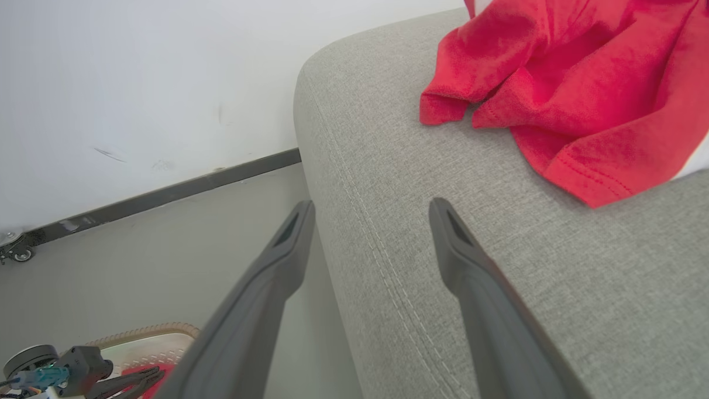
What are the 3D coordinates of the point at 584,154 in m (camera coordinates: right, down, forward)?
(0.118, -0.023, 0.146)

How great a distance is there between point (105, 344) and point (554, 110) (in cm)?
51.6

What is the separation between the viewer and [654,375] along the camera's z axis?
100 millimetres

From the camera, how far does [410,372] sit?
0.143 m

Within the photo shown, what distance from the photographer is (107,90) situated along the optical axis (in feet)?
1.892

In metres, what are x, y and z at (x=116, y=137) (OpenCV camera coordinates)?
(-0.521, -0.137, 0.634)

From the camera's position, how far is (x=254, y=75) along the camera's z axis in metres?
0.639

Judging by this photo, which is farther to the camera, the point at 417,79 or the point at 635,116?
the point at 417,79

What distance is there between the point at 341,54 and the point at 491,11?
0.753 ft

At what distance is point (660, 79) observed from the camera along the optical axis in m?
0.139

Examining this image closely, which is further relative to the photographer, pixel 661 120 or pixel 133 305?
pixel 133 305

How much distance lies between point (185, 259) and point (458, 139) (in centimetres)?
63.5

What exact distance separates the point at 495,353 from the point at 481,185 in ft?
0.422

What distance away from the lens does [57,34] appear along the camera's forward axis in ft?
1.636

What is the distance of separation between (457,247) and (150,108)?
73.7cm

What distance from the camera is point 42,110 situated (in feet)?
1.834

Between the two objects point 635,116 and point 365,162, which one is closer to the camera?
point 635,116

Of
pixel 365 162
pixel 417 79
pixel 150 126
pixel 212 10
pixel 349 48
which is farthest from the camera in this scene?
pixel 150 126

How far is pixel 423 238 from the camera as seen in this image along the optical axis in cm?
16.6

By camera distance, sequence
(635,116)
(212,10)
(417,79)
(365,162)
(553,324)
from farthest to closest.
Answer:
(212,10)
(417,79)
(365,162)
(635,116)
(553,324)

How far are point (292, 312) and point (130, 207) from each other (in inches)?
21.49

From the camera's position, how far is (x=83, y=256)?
2.177 ft

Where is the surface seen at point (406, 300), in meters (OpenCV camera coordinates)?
(0.029, 0.056, 0.156)
